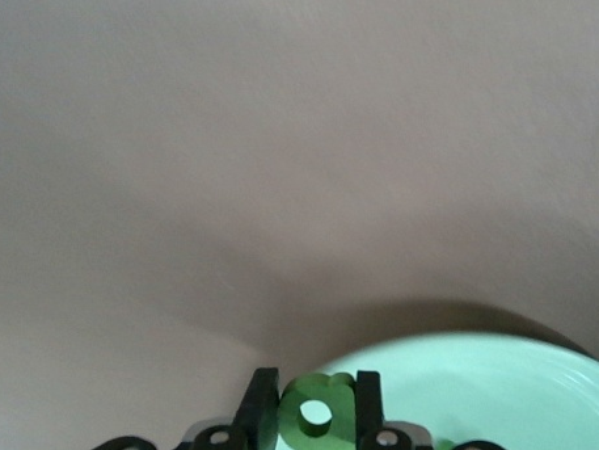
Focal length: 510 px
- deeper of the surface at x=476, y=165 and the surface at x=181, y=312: surface at x=181, y=312
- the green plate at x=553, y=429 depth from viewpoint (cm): 19.2
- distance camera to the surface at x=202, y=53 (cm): 18.8
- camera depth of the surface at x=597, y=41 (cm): 16.4
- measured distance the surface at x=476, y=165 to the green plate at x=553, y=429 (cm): 11.0
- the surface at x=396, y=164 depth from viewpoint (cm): 18.6
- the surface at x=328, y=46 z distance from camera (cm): 18.0
